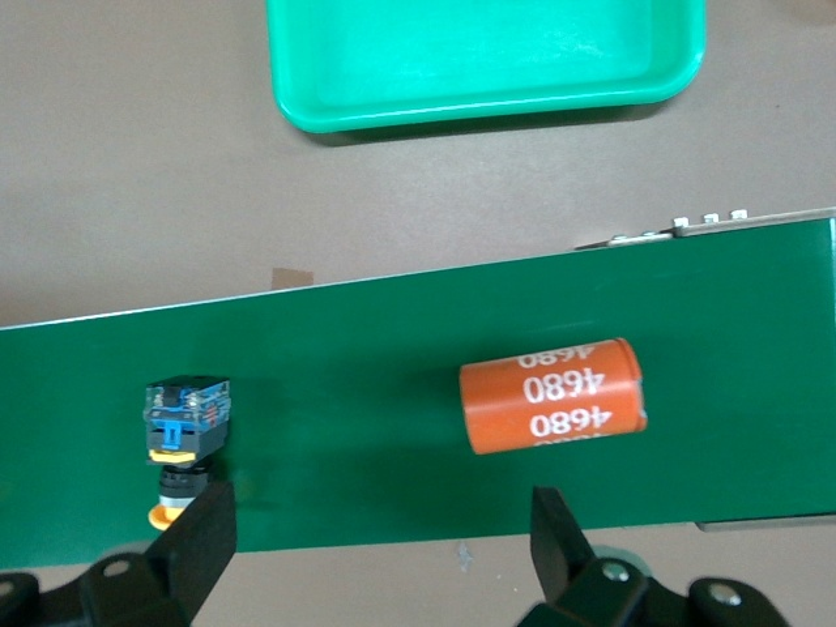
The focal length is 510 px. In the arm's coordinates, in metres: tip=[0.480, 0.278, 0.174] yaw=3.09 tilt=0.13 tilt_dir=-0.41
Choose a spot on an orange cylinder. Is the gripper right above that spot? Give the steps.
Orange cylinder: pixel (576, 392)
Where the gripper would land: (424, 412)
Error right in the picture ≈ 0.072 m
Error up in the picture ≈ 0.021 m
Picture right, in the arm's axes = (cos(yaw), sin(yaw)) = (cos(3.09), sin(3.09)) = (-0.999, 0.052)
Picture up, in the arm's axes = (-sin(yaw), cos(yaw)) = (-0.052, -0.999)
Move = error right · picture right + error up · picture up = 0.072 · (-0.999, 0.052) + 0.021 · (-0.052, -0.999) = (-0.073, -0.017) m
New position = tip + move = (0.480, 0.278) + (-0.073, -0.017) = (0.407, 0.261) m
Distance to move = √((-0.073)² + (-0.017)²) = 0.075 m
Lined up (within 0.02 m)? 0.075 ≥ 0.02, so no
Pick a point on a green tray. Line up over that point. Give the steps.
Green tray: pixel (363, 64)
Where the gripper would land: (424, 412)
Error right in the picture ≈ -0.044 m
Error up in the picture ≈ 0.211 m
Picture right, in the arm's axes = (cos(yaw), sin(yaw)) = (cos(3.09), sin(3.09)) = (-0.999, 0.052)
Picture up, in the arm's axes = (-sin(yaw), cos(yaw)) = (-0.052, -0.999)
Move = error right · picture right + error up · picture up = -0.044 · (-0.999, 0.052) + 0.211 · (-0.052, -0.999) = (0.033, -0.213) m
New position = tip + move = (0.480, 0.278) + (0.033, -0.213) = (0.513, 0.065) m
Distance to move = √(0.033² + (-0.213)²) = 0.216 m
Lined up before moving (within 0.02 m)? 0.216 ≥ 0.02, so no
